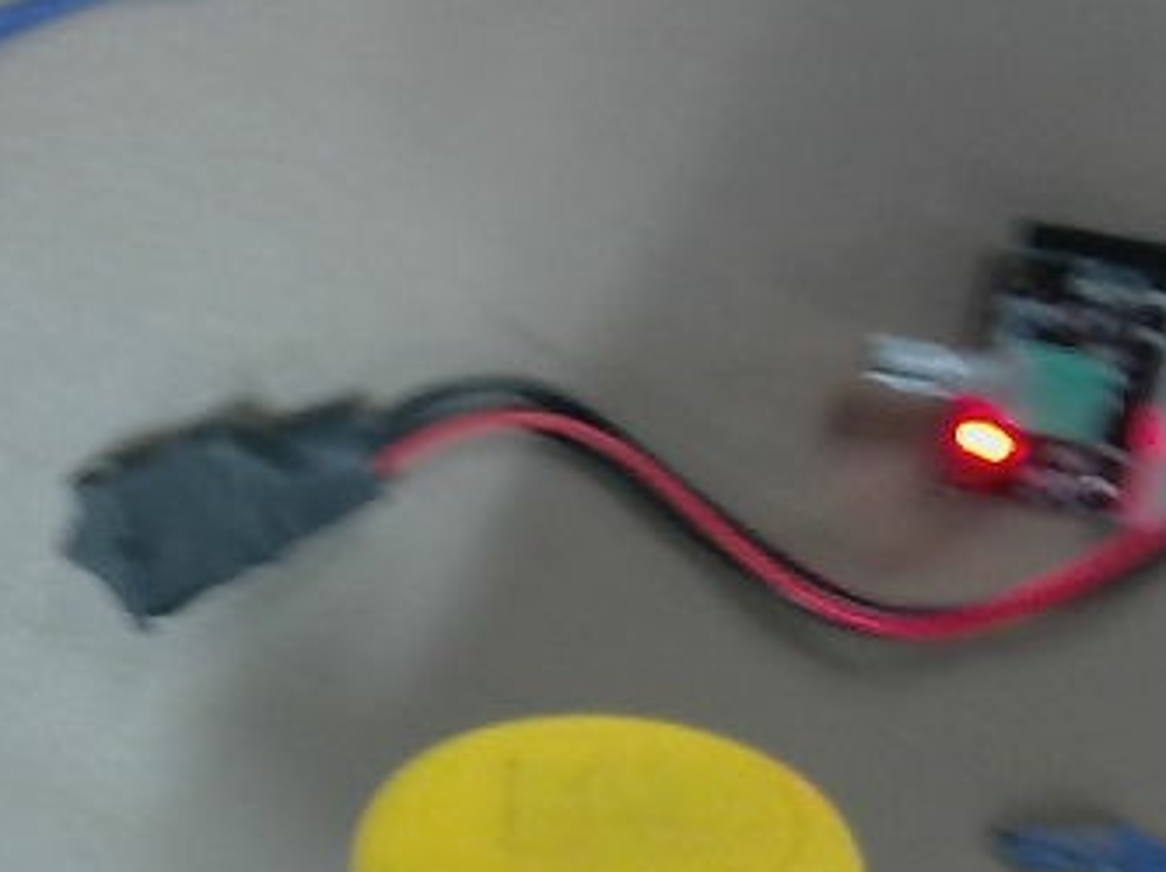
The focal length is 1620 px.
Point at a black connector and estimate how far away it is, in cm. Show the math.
Position in the image: (194, 506)
Endpoints: (81, 566), (374, 414)
Apparent size = sqrt((374 - 81)^2 + (566 - 414)^2) = 330 px
Physical size: about 4.1 cm
Depth = focal length * physical size / apparent size = 1620 * 4.1 / 330 = 20.1 cm
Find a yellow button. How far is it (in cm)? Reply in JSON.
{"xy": [583, 870], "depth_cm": 13.8}
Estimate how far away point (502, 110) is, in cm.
20.3
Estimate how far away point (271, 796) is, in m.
0.217
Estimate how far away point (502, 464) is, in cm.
21.1
